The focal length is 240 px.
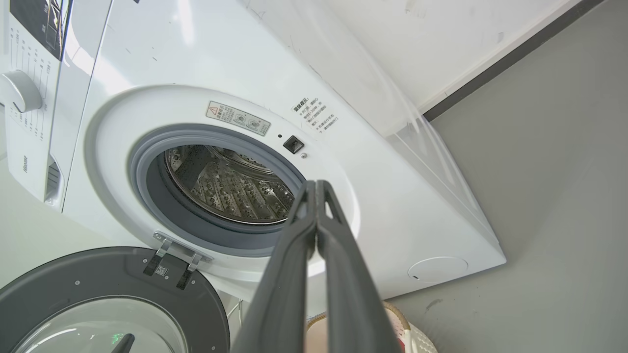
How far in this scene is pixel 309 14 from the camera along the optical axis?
1.318 ft

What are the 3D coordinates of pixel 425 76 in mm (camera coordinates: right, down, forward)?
(386, -331, 813)

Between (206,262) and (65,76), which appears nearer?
(65,76)

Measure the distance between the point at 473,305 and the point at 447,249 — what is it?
153mm

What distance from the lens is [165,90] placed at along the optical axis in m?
0.30

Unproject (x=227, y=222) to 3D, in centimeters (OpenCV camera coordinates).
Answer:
(-21.2, 12.5, 60.8)

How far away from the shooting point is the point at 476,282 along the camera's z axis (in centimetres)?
48.6

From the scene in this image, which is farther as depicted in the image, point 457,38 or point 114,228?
point 457,38

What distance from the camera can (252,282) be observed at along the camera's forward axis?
0.60 m

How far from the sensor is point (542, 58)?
26.19 inches

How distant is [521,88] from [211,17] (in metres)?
0.83

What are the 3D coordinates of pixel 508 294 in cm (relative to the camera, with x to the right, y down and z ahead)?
(36.7, 22.8, 43.1)

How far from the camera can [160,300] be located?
0.50 meters

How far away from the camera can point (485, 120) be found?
0.71m

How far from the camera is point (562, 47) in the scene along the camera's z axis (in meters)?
0.63

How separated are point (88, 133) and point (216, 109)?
0.21 metres

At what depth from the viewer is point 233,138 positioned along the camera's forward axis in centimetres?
34.0

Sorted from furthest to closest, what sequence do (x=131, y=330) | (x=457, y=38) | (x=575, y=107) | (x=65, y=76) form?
(x=457, y=38) → (x=575, y=107) → (x=131, y=330) → (x=65, y=76)

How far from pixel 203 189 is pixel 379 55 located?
71.1 centimetres

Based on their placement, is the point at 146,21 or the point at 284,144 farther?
the point at 284,144

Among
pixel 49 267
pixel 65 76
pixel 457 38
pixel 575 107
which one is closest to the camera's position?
pixel 65 76

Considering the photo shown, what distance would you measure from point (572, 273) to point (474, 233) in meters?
0.18

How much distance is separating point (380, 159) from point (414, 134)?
20.5 cm
